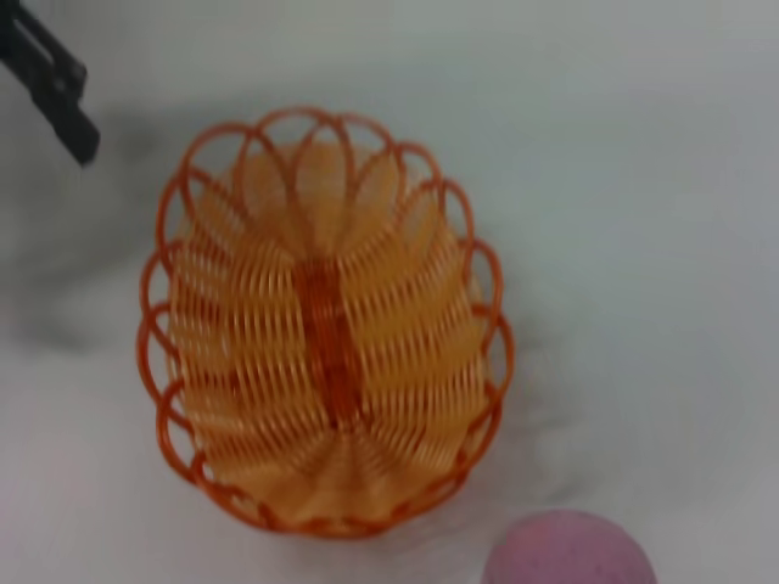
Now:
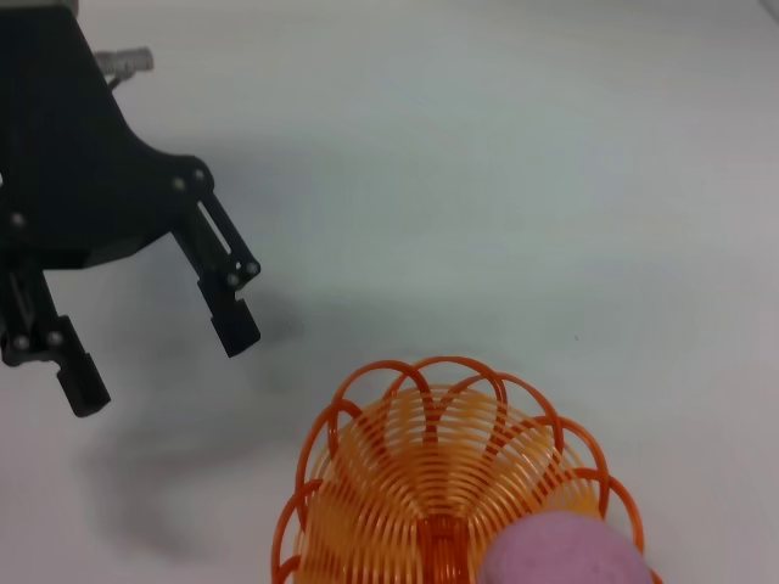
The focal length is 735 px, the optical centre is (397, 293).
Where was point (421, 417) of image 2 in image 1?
[277, 176]
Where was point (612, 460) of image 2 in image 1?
[472, 186]
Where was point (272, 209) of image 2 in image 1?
[113, 36]
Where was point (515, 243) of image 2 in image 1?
[362, 17]
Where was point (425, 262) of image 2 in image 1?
[275, 52]
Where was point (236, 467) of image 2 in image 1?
[119, 265]
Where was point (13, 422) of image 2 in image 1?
out of view
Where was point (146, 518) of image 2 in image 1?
[41, 323]
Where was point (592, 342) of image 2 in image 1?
[445, 90]
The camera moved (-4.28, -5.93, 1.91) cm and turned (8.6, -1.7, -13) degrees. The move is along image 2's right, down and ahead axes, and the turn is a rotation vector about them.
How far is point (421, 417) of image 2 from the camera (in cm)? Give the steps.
In image 1: (277, 176)
Lens distortion: small
Without the rotation = (277, 176) rotated by (-8.6, 1.7, 13) degrees = (317, 266)
Shift in y = 266 - 417 = -151 px
Pixels from centre = 266 - 293 = -27 px
Depth = (focal length × move down - pixels from centre × move ahead) / shift = (735 × (-5.93) - (-27) × 1.91) / (-151) = (-4358.55 - (-51.57)) / (-151) = -4306.98 / (-151) = 28.5 cm
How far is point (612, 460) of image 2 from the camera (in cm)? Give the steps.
In image 1: (472, 186)
Lens distortion: small
Without the rotation = (472, 186) rotated by (-8.6, 1.7, 13) degrees = (503, 318)
Shift in y = 318 - 460 = -142 px
Pixels from centre = 318 - 293 = 25 px
Depth = (focal length × move down - pixels from centre × move ahead) / shift = (735 × (-5.93) - 25 × 1.91) / (-142) = (-4358.55 - 47.75) / (-142) = -4406.3 / (-142) = 31.0 cm
